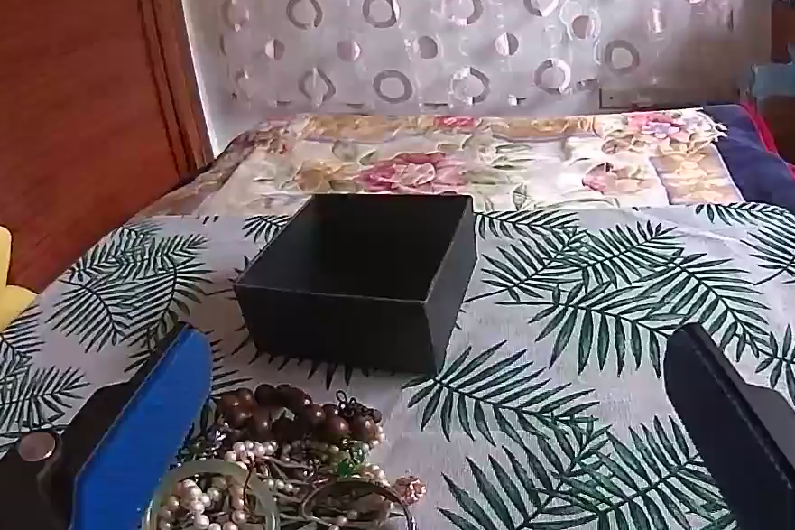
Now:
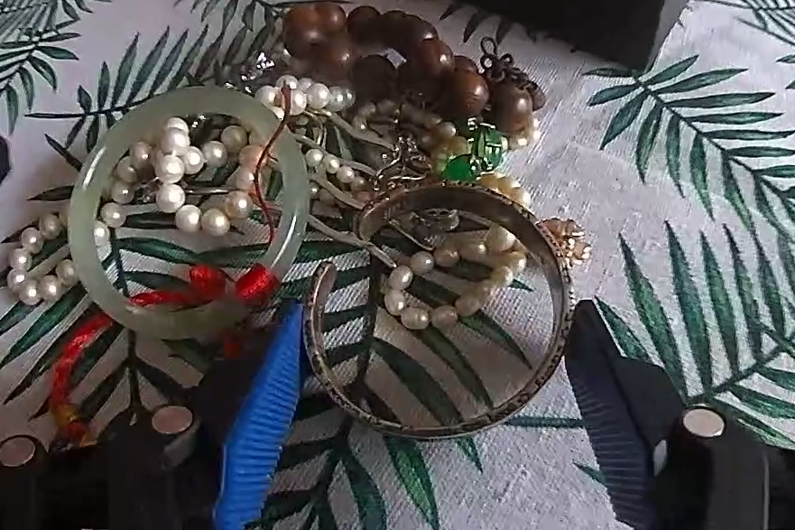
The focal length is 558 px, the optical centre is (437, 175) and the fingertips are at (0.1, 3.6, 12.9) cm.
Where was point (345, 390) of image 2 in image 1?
out of view
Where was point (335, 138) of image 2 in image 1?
[274, 469]
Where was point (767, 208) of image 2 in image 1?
[528, 425]
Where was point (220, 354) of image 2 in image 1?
out of view
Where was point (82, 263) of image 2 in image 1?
out of view
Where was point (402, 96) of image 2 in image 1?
[302, 436]
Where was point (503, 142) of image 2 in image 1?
[364, 446]
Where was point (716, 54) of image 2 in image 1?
[483, 339]
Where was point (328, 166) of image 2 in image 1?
[278, 486]
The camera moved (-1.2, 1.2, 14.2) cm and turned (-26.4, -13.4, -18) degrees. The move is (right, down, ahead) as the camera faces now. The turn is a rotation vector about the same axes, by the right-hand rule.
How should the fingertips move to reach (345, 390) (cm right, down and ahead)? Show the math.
Same point in image 1: out of view, so can't triangulate
Depth ≈ 12.1 cm
Right of the camera ≈ -2.1 cm
Down from the camera ≈ 5.0 cm
Offset = (right, down, depth) - fingertips = (-2.1, 5.0, 12.1) - (0.1, 3.6, 12.9) = (-2.2, 1.4, -0.8) cm
If I closed now, would that point be between the fingertips? maybe
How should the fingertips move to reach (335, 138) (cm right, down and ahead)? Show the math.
Same point in image 1: (274, 469)
Lens distortion: too large to triangulate
Depth ≈ 17.2 cm
Right of the camera = (x - centre x) · depth / focal length = (335 - 437) · 17.2 / 558 = -3.1 cm
Down from the camera = (y - centre y) · depth / focal length = (138 - 175) · 17.2 / 558 = -1.1 cm
Offset = (right, down, depth) - fingertips = (-3.1, -1.1, 17.2) - (0.1, 3.6, 12.9) = (-3.2, -4.7, 4.3) cm
If I closed now, would that point be between the fingertips? no
